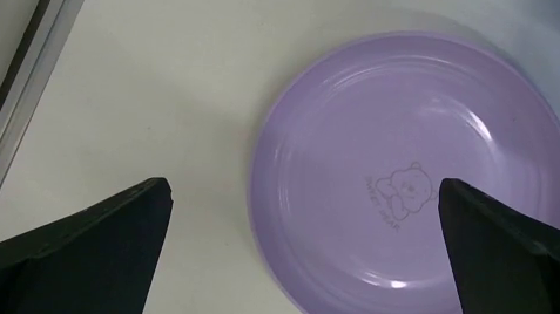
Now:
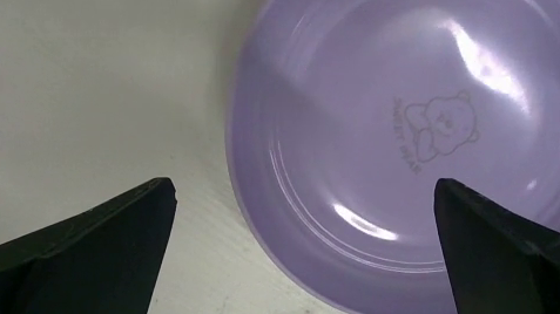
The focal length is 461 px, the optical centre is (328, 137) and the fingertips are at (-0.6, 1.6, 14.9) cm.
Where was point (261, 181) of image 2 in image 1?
[282, 248]
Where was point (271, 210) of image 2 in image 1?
[291, 271]
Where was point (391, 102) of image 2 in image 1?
[364, 180]
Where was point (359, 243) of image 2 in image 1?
[365, 291]
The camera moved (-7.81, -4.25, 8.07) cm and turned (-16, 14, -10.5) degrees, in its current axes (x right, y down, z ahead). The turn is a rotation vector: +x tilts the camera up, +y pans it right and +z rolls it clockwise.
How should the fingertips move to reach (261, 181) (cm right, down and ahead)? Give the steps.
Same point in image 1: (282, 248)
Lens distortion: small
Without the rotation = (282, 248) rotated by (16, -14, 10.5) degrees = (157, 99)
Disparity in x = 157 - 261 = -104 px
Pixels from centre = 157 - 328 = -171 px
Depth = (focal length · move right - pixels from centre · move ahead) / disparity = (461 · (-7.81) - (-171) · 8.07) / (-104) = (-3600.41 - (-1379.97)) / (-104) = -2220.44 / (-104) = 21.4 cm
Right of the camera = (x - centre x) · depth / focal length = (261 - 328) · 21.4 / 461 = -3.1 cm
Down from the camera = (y - centre y) · depth / focal length = (181 - 137) · 21.4 / 461 = 2.0 cm
From the fingertips = (right, down, depth) - fingertips = (-3.1, 2.0, 21.4) - (-0.6, 1.6, 14.9) = (-2.5, 0.4, 6.5) cm
Between the fingers? no
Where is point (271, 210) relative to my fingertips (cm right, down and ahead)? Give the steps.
Same point in image 1: (291, 271)
Lens distortion: small
Without the rotation = (291, 271) rotated by (16, -14, 10.5) degrees = (164, 123)
Disparity in x = 164 - 271 = -107 px
Pixels from centre = 164 - 328 = -164 px
Depth = (focal length · move right - pixels from centre · move ahead) / disparity = (461 · (-7.81) - (-164) · 8.07) / (-107) = (-3600.41 - (-1323.48)) / (-107) = -2276.93 / (-107) = 21.3 cm
Right of the camera = (x - centre x) · depth / focal length = (271 - 328) · 21.3 / 461 = -2.6 cm
Down from the camera = (y - centre y) · depth / focal length = (210 - 137) · 21.3 / 461 = 3.4 cm
From the fingertips = (right, down, depth) - fingertips = (-2.6, 3.4, 21.3) - (-0.6, 1.6, 14.9) = (-2.0, 1.8, 6.4) cm
Between the fingers? no
